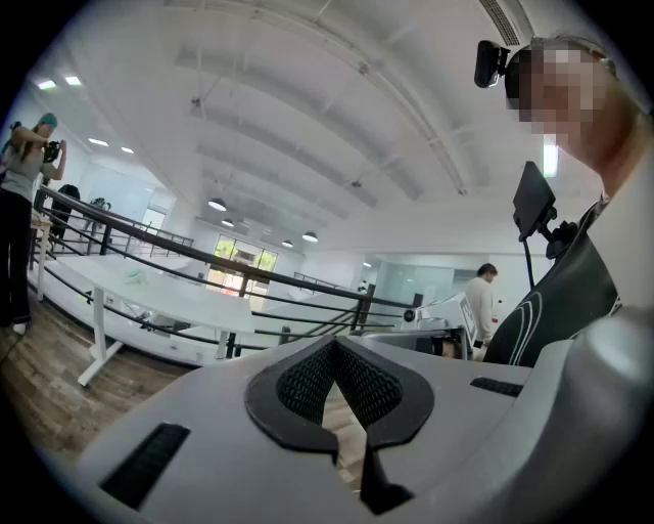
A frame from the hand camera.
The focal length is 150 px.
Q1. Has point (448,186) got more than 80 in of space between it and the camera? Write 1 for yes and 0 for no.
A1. 1

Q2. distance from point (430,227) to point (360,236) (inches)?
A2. 94.5 in

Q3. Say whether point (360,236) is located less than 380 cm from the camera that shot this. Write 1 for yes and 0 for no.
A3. 0

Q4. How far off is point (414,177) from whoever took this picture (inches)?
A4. 119.5 in

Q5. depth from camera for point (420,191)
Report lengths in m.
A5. 3.412 m

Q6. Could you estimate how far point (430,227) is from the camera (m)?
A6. 3.233 m

